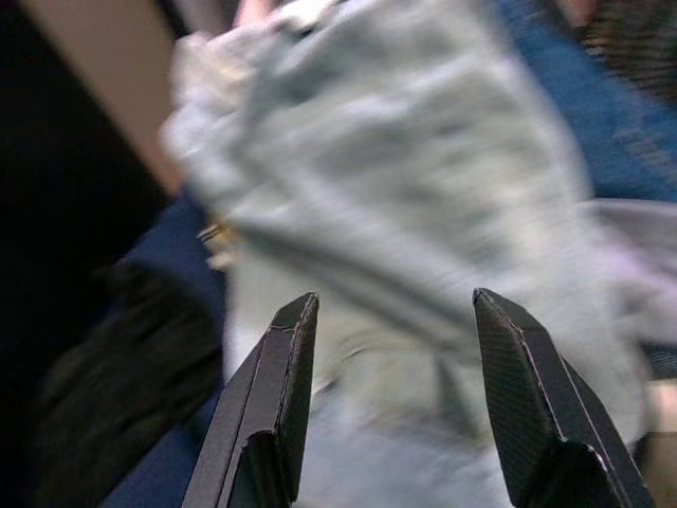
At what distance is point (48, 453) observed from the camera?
19.8 centimetres

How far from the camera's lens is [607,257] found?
5.90 inches

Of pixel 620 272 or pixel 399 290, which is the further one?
pixel 399 290

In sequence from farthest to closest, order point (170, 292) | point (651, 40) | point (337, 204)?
1. point (651, 40)
2. point (170, 292)
3. point (337, 204)

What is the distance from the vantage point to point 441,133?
0.513 ft

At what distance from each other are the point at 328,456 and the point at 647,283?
0.131 metres

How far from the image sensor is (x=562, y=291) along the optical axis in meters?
0.147

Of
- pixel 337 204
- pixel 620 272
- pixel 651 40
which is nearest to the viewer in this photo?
pixel 620 272

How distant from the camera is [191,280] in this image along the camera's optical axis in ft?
0.930

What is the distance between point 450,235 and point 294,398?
0.101 meters

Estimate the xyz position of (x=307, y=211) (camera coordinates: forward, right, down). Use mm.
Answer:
(192, -16, -19)

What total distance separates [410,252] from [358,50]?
0.078 m

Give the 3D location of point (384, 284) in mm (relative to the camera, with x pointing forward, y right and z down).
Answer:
(188, 18, 14)

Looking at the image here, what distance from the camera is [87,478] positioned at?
7.09 inches

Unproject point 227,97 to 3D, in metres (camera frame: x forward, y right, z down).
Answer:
(0.223, -0.060, -0.080)

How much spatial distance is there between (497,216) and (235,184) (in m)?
0.135

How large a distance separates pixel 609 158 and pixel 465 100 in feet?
0.213

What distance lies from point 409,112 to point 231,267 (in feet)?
0.573

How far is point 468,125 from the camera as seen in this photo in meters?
0.153

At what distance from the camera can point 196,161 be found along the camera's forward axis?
0.812 ft

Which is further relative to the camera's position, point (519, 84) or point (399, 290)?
point (399, 290)

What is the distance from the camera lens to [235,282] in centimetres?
26.9

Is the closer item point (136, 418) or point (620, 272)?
point (620, 272)
